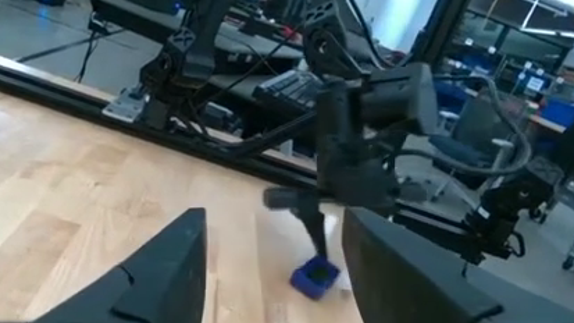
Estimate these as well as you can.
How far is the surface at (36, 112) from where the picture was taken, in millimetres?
About 615 mm

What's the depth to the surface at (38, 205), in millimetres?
About 418 mm

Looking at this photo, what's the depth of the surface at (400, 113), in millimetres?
About 458 mm

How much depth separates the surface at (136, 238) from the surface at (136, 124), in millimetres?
About 240 mm

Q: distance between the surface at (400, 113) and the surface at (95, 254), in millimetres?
About 320 mm

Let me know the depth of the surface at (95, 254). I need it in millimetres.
About 390 mm

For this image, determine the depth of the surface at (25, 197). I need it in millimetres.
About 423 mm

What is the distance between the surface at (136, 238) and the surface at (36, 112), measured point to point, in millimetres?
About 315 mm

